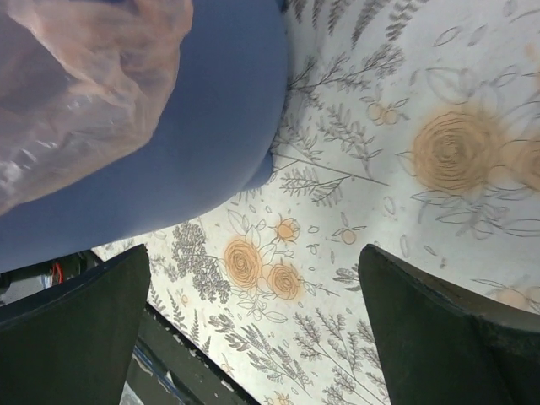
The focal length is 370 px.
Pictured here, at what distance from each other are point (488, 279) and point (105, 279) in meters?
0.18

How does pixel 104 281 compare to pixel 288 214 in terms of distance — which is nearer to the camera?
pixel 104 281

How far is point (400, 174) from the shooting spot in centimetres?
20.7

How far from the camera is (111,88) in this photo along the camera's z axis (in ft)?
0.30

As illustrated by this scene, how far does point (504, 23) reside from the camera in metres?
0.17

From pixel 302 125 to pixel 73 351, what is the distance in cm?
19.2

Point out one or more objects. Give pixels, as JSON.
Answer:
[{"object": "bin wall", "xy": [173, 152]}]

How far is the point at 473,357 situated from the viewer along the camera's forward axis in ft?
0.23

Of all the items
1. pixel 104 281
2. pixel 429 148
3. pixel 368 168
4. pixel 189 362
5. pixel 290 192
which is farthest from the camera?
pixel 189 362

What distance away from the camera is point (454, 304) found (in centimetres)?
8.4

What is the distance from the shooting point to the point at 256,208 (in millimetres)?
276

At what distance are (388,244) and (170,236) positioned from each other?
21.2 cm

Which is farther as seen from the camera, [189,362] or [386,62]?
[189,362]

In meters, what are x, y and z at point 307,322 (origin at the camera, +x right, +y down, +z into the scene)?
(0.026, 0.085, 0.259)

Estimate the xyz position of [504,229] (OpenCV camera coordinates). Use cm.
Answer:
(11.3, 1.3, 17.9)

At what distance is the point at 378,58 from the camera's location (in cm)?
20.7

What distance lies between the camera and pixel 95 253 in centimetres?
45.6

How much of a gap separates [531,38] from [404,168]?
0.08 m
